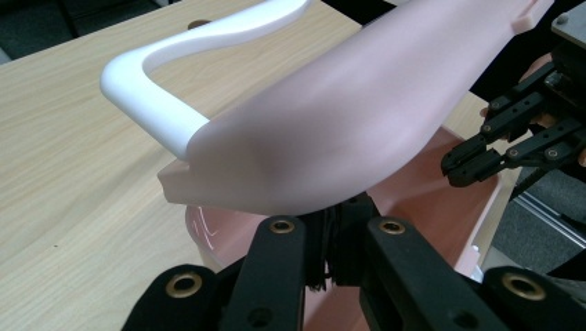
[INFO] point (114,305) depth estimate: 10.2 inches
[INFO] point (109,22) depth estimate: 55.3 inches
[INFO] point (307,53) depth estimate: 19.7 inches
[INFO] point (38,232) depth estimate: 11.0 inches
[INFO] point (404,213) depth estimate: 13.7 inches
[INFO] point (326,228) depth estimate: 3.4 inches
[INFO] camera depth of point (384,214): 14.1 inches
